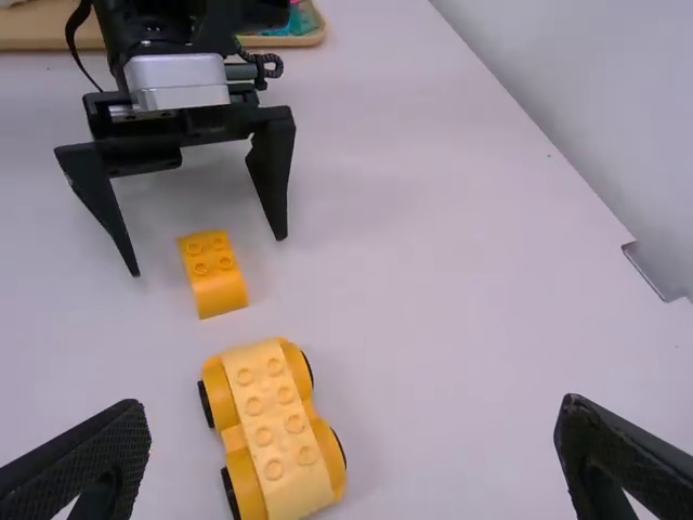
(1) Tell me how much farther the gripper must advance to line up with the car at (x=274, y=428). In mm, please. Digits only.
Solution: 82
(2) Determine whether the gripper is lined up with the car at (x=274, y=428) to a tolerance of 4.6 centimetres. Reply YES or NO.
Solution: NO
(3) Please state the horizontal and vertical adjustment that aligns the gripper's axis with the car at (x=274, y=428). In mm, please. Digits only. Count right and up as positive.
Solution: (-37, -91)
